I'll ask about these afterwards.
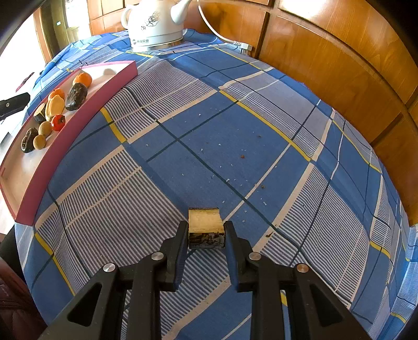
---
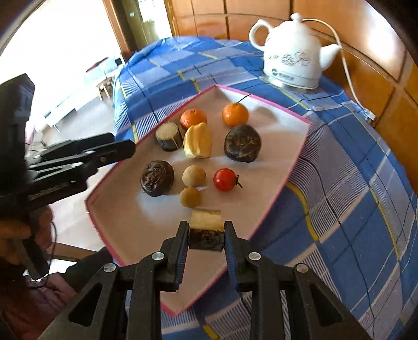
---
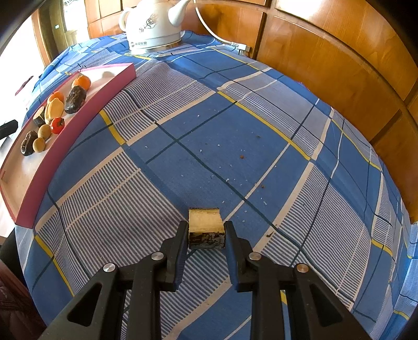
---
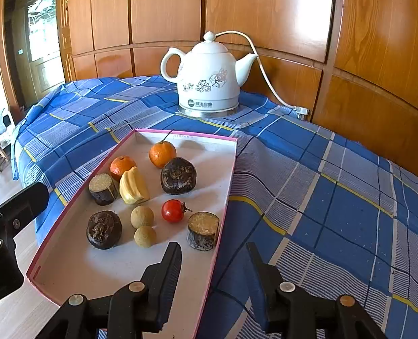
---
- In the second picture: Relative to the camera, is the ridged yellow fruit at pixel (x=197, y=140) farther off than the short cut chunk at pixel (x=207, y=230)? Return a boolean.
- true
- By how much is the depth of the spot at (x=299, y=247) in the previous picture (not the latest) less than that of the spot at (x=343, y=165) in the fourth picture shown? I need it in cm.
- 21.8 cm
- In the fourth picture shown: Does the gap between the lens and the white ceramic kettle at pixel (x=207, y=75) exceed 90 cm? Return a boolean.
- false
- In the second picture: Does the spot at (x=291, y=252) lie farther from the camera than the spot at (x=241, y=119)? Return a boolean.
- false
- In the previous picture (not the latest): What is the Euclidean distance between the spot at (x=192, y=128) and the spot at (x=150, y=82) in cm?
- about 12.4 cm
